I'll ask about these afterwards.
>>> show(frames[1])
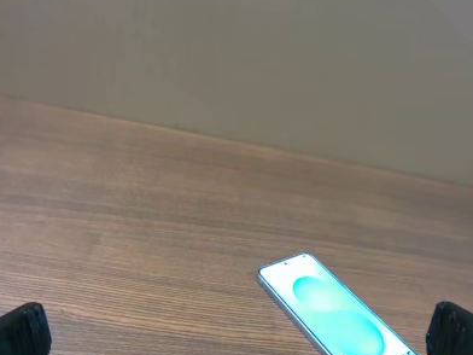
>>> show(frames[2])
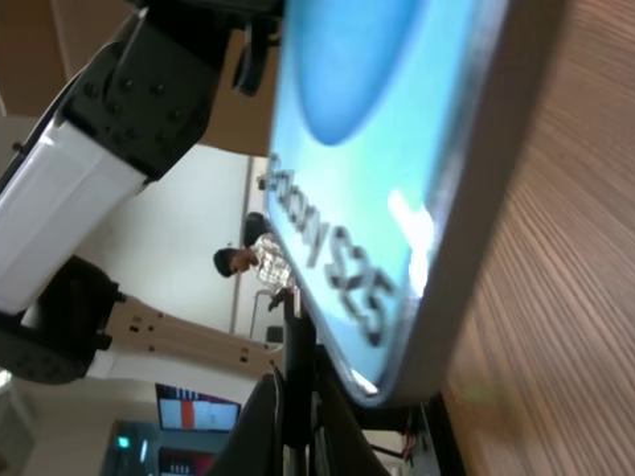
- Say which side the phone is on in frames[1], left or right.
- Right
